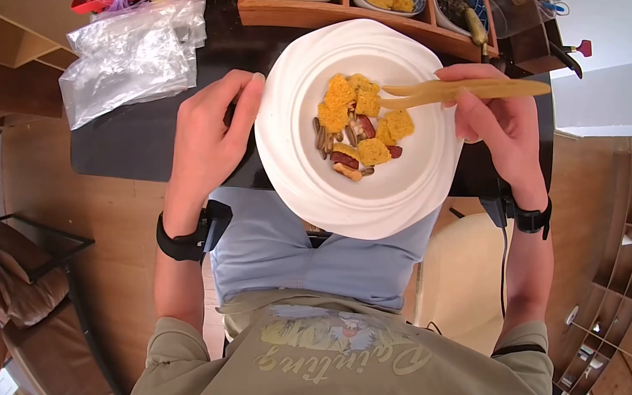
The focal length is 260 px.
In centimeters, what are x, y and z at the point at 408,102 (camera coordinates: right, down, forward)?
(9.0, -8.9, 22.9)

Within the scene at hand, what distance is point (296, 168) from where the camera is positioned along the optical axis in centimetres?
23.4

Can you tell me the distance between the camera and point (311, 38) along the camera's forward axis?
21.4 centimetres

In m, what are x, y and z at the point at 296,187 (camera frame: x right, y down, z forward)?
(-0.017, -0.009, 0.237)

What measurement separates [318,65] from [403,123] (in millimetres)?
113

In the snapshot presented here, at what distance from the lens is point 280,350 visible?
0.269 metres

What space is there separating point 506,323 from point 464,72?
0.356 metres

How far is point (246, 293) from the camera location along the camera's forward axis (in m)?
0.447

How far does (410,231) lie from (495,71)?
33.9 cm

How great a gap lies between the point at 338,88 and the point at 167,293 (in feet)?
1.068

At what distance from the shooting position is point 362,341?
28.4cm

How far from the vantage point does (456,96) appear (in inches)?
7.05

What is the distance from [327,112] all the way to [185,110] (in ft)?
0.452

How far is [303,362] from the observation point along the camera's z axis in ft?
0.852

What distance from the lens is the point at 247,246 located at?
0.473 m

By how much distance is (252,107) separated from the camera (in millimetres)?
209

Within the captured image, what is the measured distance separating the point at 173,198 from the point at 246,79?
13.5cm

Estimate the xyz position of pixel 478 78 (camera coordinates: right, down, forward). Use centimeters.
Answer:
(13.4, -9.3, 16.6)
